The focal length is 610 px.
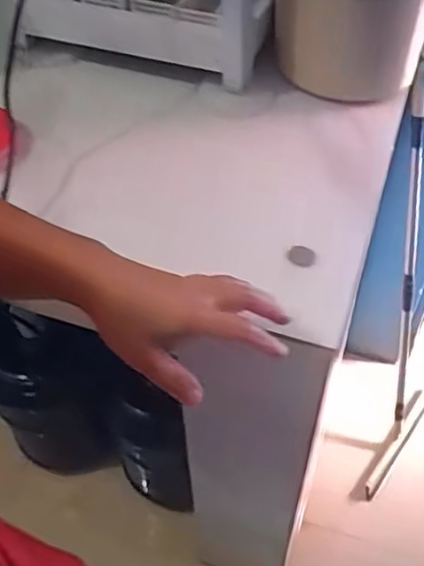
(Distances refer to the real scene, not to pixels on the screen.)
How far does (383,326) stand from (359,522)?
0.44 meters

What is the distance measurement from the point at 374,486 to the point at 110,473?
591mm

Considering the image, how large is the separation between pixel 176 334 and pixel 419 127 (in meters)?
0.69

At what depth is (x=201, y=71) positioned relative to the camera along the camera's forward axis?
81.7 cm

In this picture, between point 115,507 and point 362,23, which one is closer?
point 362,23

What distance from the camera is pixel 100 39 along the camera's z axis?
84.9 centimetres

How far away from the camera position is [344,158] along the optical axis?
0.76 metres

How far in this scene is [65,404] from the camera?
1176mm

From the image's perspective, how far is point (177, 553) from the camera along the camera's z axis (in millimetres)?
1334

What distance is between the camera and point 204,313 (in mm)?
499

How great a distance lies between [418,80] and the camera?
928 mm

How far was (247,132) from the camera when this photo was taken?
811 millimetres

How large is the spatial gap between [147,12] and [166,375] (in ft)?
1.76

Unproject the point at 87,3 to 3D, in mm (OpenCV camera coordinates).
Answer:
(-170, -384, 831)

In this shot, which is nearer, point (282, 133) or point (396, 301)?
point (282, 133)

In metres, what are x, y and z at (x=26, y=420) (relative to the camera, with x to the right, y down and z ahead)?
(-0.351, 0.258, 1.225)

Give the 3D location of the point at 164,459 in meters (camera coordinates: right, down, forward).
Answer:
(-0.083, 0.314, 1.142)

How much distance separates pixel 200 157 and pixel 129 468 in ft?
2.78

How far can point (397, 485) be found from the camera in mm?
1386

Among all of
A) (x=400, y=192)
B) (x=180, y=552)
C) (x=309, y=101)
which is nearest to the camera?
(x=309, y=101)

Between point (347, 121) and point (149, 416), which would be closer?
point (347, 121)

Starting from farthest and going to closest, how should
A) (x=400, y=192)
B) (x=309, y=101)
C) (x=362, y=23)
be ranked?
1. (x=400, y=192)
2. (x=309, y=101)
3. (x=362, y=23)

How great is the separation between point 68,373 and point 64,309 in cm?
46.2
